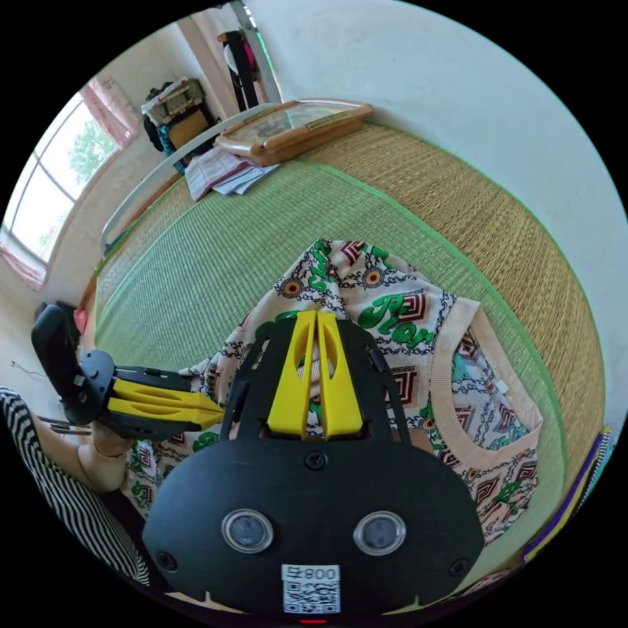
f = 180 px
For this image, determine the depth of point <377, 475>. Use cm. Approximately 4 centimetres.
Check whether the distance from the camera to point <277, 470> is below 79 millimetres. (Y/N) Y
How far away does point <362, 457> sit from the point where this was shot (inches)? About 2 inches from the camera.
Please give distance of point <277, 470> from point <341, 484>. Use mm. Roughly 19 millimetres in a straight line.
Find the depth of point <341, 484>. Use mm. Close to 39 millimetres.
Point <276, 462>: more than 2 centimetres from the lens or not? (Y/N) Y
